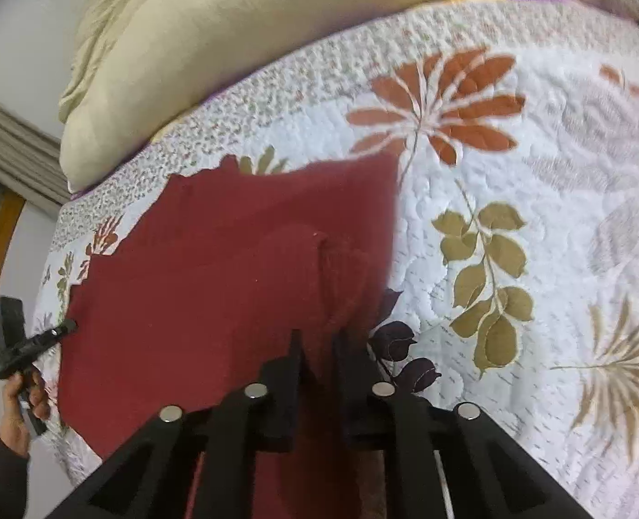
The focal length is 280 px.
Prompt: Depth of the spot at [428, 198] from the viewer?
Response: 16.8 cm.

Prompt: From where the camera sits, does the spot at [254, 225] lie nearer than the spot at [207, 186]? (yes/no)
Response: Yes.

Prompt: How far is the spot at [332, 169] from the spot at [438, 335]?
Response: 14.7 cm.

